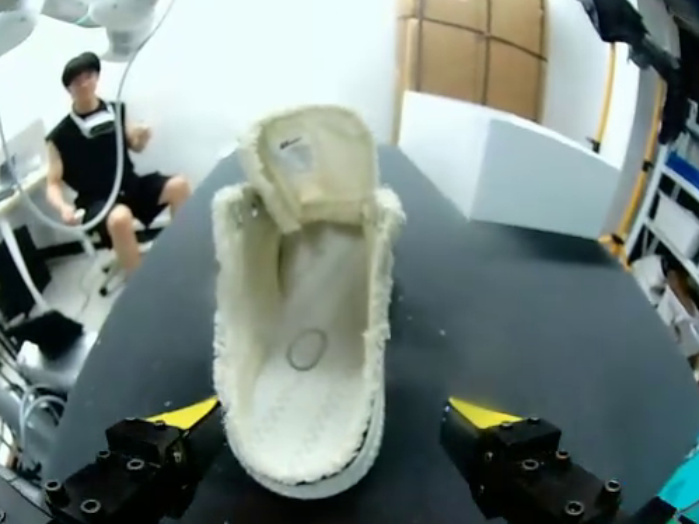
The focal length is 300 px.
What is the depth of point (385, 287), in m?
0.127
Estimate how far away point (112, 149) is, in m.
0.869
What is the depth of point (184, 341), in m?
0.195
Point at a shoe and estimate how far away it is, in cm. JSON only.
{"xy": [301, 348], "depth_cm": 17.8}
